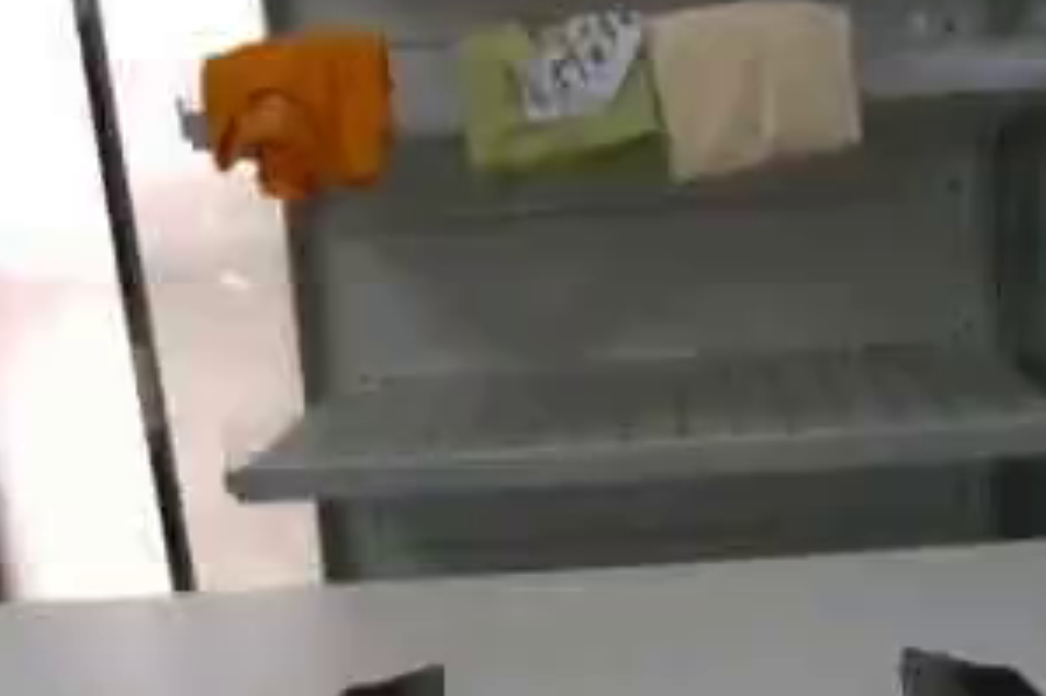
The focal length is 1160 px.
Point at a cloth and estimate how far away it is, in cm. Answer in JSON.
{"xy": [753, 57], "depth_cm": 111.5}
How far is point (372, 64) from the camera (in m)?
1.14
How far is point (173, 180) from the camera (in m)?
1.74
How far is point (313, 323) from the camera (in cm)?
156.4
